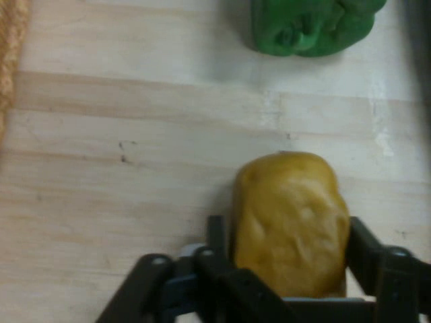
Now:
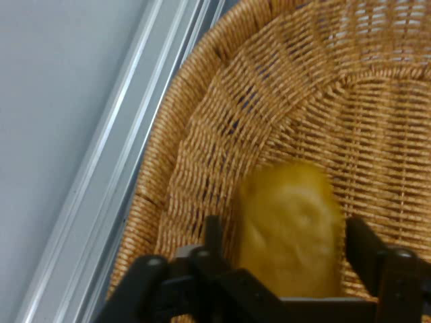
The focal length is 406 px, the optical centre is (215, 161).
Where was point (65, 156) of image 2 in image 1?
out of view
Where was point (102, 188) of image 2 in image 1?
out of view
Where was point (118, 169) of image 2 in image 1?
out of view
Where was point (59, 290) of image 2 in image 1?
out of view
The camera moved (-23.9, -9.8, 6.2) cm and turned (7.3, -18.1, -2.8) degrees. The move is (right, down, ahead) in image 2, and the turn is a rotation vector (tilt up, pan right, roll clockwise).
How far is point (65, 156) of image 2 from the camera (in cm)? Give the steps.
Match in image 1: out of view, so can't triangulate
Estimated depth ≈ 31.5 cm
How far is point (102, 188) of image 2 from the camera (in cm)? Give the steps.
Match in image 1: out of view, so can't triangulate
Estimated depth ≈ 29.9 cm
